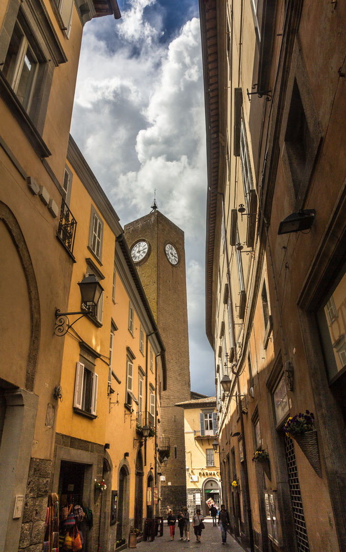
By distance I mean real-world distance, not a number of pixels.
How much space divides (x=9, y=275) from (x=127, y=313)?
11.1 m

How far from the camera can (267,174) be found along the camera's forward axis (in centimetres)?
568

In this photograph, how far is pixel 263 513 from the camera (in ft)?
30.6

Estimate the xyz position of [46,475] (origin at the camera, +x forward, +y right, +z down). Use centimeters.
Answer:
(495, -160, 251)

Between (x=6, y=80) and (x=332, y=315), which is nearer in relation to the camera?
(x=332, y=315)

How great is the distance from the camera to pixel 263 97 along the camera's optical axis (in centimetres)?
593

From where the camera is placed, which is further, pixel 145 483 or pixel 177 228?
pixel 177 228

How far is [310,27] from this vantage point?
3375 millimetres

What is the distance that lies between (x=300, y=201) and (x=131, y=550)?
1328 cm

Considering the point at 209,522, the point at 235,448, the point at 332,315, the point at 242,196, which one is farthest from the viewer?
the point at 209,522

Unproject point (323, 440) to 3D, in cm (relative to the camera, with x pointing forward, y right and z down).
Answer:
(358, 137, 150)

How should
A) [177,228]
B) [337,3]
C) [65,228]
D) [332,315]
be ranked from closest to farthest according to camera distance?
[337,3] < [332,315] < [65,228] < [177,228]

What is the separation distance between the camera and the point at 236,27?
27.8 ft

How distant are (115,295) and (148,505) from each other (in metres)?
10.8

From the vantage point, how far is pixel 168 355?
32.2 m

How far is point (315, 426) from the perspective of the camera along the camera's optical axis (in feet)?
12.5

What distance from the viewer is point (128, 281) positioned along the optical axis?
16.0 metres

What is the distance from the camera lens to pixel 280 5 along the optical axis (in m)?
4.43

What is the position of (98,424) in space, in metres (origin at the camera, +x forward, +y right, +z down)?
(10.02, -1.90, 3.80)

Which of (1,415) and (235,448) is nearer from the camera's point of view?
(1,415)

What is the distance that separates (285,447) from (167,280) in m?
28.0

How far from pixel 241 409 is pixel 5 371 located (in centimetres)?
975

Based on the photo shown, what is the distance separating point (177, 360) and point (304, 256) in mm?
30072
